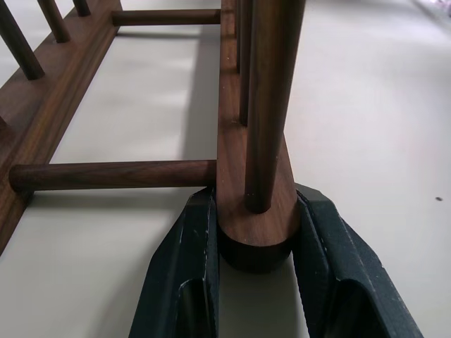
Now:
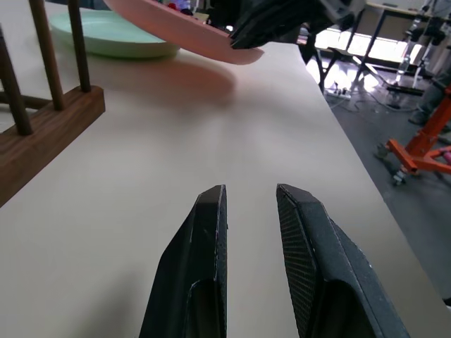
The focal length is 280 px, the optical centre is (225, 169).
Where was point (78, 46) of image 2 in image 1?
out of view
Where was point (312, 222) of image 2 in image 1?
on the gripper
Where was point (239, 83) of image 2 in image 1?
out of view
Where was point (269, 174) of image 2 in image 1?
[383, 53]
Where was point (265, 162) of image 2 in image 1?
[375, 42]
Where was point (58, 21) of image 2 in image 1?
out of view
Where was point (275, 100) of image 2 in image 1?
out of view
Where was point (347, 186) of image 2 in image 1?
out of view
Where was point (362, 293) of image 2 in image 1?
on the gripper
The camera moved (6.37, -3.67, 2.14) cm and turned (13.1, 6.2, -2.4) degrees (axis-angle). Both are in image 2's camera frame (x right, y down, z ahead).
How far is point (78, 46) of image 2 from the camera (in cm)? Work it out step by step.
Match in image 1: out of view, so can't triangulate
Depth ≈ 21.2 cm
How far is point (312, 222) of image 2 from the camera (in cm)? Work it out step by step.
Match in image 1: it moves with the camera, so can't triangulate
Depth ≈ 7.2 cm
